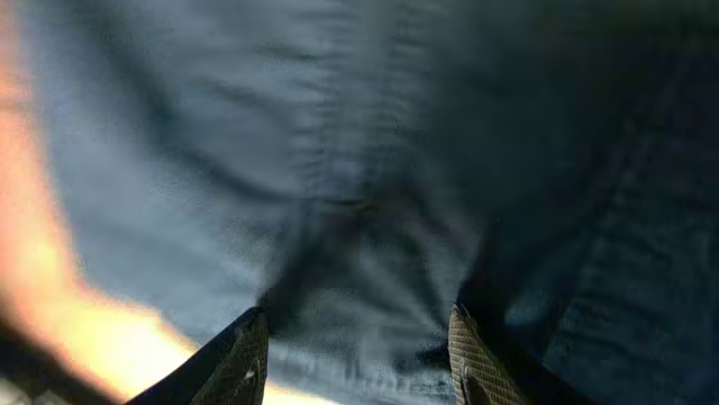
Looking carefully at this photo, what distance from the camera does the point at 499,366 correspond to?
0.209 ft

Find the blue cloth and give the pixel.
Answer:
(336, 146)
